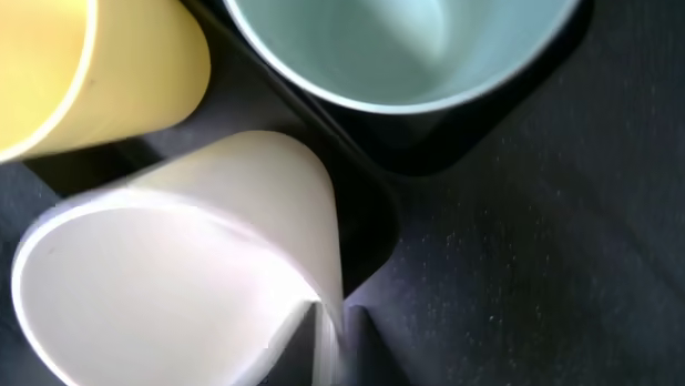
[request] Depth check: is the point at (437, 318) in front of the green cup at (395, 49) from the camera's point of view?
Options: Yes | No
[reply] No
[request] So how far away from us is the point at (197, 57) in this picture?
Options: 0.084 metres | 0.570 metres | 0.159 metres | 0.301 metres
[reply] 0.159 metres
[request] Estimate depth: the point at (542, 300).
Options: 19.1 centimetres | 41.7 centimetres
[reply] 19.1 centimetres
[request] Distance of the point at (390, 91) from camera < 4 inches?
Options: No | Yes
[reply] No
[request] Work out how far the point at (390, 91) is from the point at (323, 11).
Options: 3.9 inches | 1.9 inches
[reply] 1.9 inches
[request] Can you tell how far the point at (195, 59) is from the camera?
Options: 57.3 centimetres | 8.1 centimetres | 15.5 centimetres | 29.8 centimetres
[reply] 15.5 centimetres
